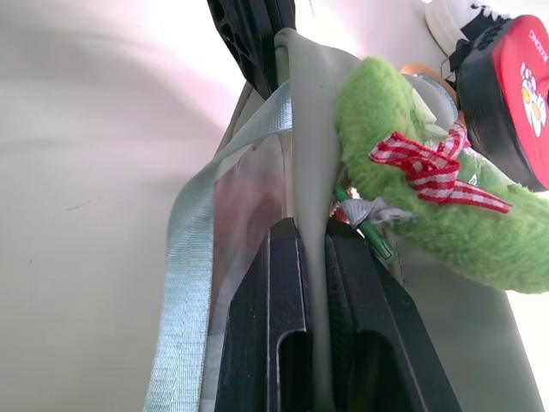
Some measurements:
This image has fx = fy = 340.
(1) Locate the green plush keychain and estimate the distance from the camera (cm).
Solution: (403, 172), 8.1 cm
